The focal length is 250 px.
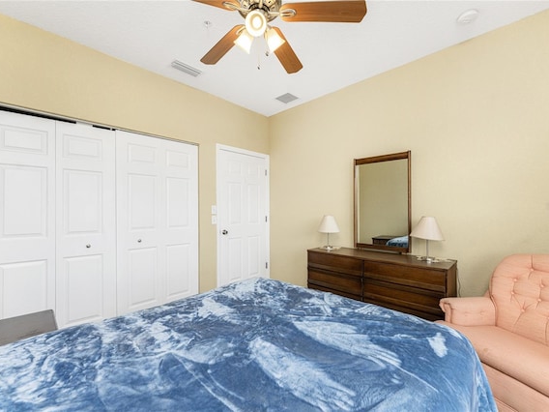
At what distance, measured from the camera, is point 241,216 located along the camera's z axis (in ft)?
12.1

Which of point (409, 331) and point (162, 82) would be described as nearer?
point (409, 331)

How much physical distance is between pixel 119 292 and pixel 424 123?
3.59 metres

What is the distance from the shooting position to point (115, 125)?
251 centimetres

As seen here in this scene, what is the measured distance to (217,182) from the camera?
11.2 feet

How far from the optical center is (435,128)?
8.14 ft

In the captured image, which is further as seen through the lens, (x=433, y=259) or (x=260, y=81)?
(x=260, y=81)

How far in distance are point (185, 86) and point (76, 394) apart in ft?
10.3

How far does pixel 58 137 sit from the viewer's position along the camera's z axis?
2.21m

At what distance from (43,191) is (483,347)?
3.47 metres

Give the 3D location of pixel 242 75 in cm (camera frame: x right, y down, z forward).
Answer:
(-37, -150, 284)

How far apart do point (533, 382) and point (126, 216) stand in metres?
3.30

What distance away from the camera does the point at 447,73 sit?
2.40 meters

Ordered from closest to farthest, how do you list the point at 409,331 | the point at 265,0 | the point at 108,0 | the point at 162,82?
the point at 409,331 < the point at 265,0 < the point at 108,0 < the point at 162,82

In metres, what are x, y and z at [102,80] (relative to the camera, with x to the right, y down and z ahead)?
(-1.71, -1.24, 2.43)

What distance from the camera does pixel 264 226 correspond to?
4061mm

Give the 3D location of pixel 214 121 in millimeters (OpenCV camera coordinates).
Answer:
(-828, -1158, 3367)

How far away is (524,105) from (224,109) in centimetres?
315

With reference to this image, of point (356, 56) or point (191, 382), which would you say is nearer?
point (191, 382)

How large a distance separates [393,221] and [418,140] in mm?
886

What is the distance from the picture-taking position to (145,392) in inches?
30.8

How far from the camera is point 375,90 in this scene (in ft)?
9.50

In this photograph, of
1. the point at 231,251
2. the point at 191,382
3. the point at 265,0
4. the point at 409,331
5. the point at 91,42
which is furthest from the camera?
the point at 231,251
